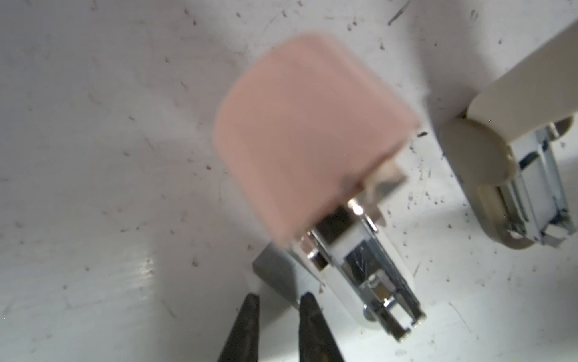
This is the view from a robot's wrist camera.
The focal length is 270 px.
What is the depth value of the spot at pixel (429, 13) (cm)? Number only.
9.3
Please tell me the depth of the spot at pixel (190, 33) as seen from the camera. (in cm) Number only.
7.8
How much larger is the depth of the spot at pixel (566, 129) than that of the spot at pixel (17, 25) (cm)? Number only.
2.1
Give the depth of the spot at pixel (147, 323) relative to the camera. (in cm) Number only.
9.7
